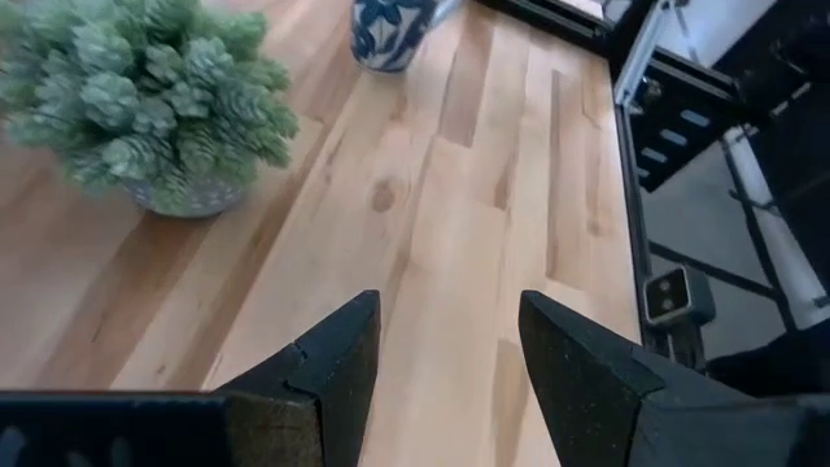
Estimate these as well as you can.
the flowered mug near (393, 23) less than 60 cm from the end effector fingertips yes
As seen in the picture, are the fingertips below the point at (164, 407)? No.
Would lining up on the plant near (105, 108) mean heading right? no
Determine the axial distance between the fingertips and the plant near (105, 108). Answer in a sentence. Only counting the approach direction, the plant near (105, 108) is forward of the fingertip plane by 4 in.
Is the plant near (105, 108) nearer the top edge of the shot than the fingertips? Yes.
